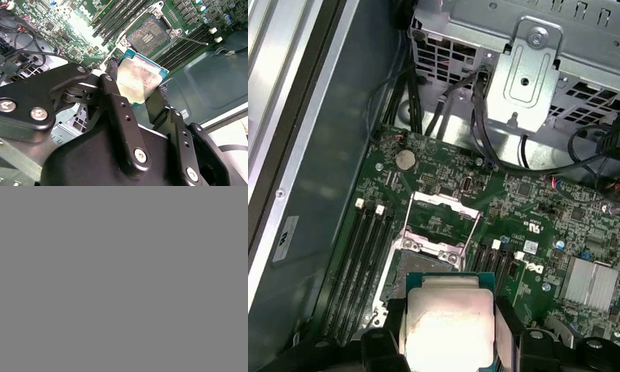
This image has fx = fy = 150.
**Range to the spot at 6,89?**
64 mm, roughly.

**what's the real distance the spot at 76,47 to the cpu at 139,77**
approx 191 mm

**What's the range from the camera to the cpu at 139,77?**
Roughly 142 mm from the viewpoint.

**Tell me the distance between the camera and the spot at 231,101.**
Estimated at 186 mm.

